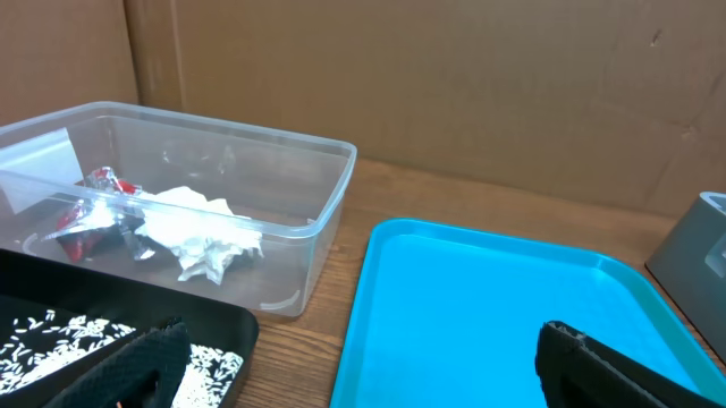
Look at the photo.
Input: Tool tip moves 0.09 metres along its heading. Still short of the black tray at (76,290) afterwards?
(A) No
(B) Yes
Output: B
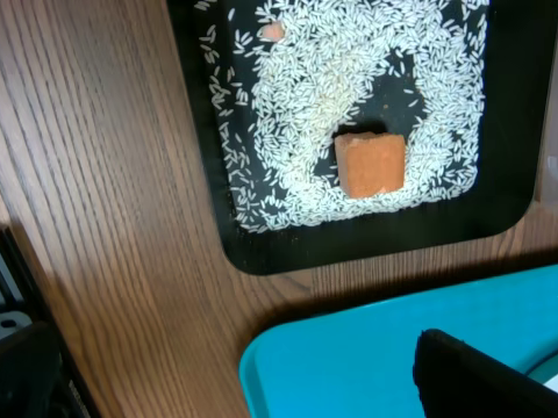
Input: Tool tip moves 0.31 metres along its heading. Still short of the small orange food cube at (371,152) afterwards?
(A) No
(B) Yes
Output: A
